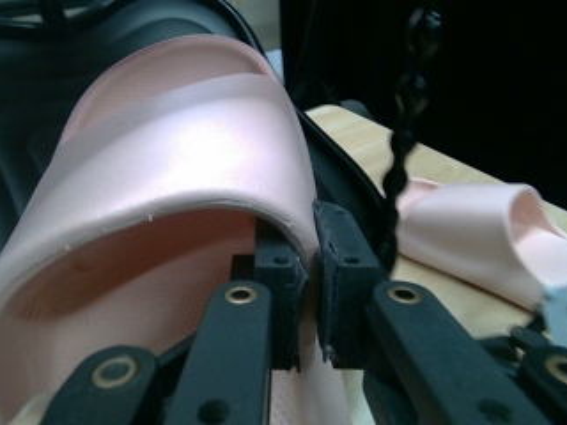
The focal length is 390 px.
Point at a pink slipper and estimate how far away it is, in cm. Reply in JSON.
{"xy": [475, 231], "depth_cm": 33.3}
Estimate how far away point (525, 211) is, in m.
0.349
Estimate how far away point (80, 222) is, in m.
0.086
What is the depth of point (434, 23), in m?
0.170
